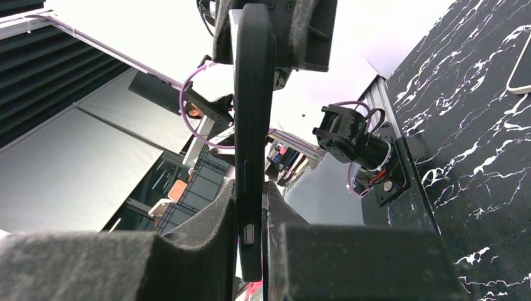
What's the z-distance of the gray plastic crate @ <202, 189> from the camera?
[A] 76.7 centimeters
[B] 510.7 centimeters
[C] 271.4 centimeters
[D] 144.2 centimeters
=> C
